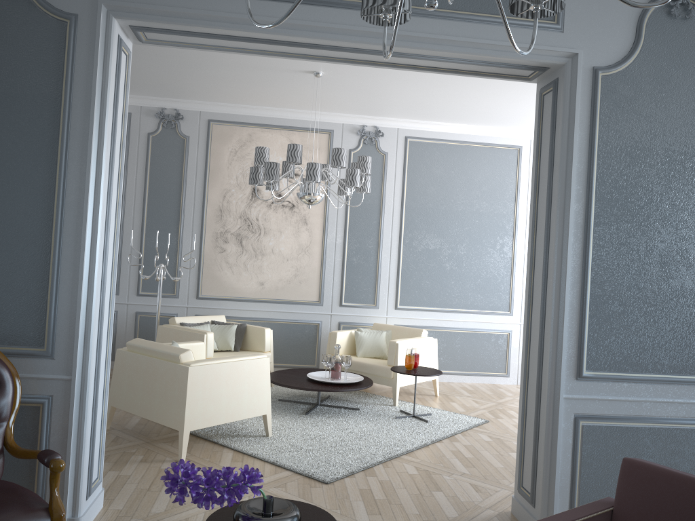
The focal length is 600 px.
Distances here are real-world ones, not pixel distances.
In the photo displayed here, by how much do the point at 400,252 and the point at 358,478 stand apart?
3.26 meters

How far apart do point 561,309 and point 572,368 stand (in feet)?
0.89

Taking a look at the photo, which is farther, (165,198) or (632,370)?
(165,198)

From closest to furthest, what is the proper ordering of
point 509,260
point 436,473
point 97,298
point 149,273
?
point 97,298 → point 436,473 → point 149,273 → point 509,260

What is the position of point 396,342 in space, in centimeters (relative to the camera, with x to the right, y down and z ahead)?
(42, 80, 520)

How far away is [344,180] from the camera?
5199mm

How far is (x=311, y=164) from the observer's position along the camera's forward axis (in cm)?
442

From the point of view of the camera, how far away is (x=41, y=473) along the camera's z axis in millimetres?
2476

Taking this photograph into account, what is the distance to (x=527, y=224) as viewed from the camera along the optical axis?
6.53 meters

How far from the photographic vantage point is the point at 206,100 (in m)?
6.02

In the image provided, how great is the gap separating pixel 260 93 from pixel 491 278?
121 inches

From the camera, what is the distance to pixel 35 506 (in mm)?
2073

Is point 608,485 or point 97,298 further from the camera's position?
point 608,485

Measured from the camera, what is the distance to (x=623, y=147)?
2.79 m

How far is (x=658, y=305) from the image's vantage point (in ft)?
9.18

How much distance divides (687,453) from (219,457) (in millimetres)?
2494

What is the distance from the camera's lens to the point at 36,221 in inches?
98.3

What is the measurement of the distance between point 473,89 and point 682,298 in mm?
2854

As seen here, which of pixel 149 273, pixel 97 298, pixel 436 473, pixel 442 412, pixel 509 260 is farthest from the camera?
pixel 509 260

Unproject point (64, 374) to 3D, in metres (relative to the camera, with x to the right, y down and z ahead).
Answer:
(-1.18, 0.52, 2.50)

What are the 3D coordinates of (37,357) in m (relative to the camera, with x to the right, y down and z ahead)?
(-1.29, 0.45, 2.50)

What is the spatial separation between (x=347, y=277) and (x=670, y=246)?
3819 millimetres

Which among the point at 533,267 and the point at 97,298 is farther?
the point at 533,267
